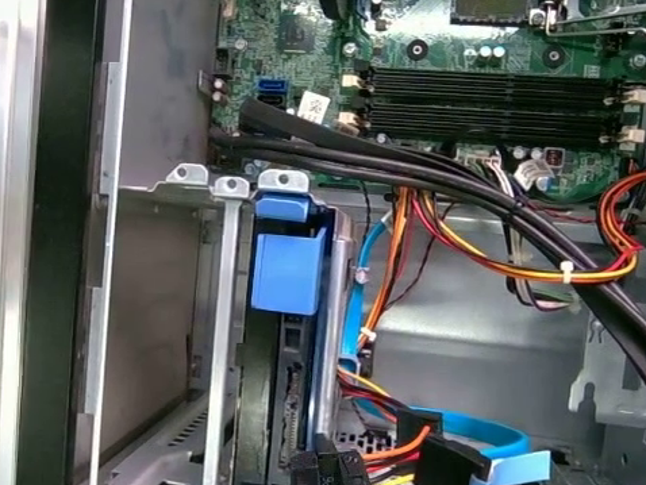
The distance between the camera and the point at (454,331) comes out to thirty-three centimetres.
Weighing the point at (623,234) against the point at (35,287) for camera distance, the nearer is the point at (35,287).
The camera sees the point at (175,129) at a depth of twenty-eight centimetres.
The real-world distance between the point at (623,234) and the point at (454,331) is approximately eleven centimetres.
Going straight from the point at (564,185) to the point at (443,208) covers seven centimetres.
The 3D distance between the point at (218,457) and the point at (175,129) comes to seventeen centimetres.
